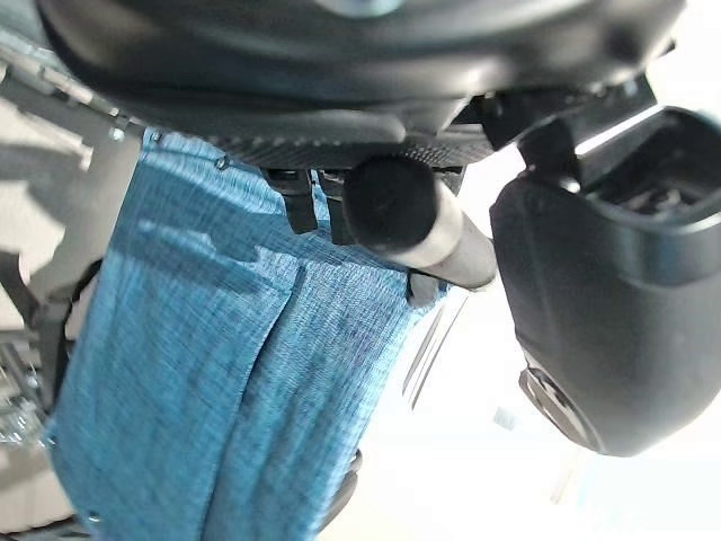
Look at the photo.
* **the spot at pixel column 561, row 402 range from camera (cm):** 8.0
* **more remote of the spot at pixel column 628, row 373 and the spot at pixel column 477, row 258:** spot at pixel column 477, row 258
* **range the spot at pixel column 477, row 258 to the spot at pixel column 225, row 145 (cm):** 7.5
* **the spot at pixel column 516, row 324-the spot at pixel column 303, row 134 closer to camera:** spot at pixel column 303, row 134
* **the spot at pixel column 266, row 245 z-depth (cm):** 21.2
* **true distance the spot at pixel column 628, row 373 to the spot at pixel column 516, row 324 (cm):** 2.3
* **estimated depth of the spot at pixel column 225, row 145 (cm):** 6.1
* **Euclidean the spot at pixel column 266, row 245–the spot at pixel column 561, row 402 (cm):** 18.1
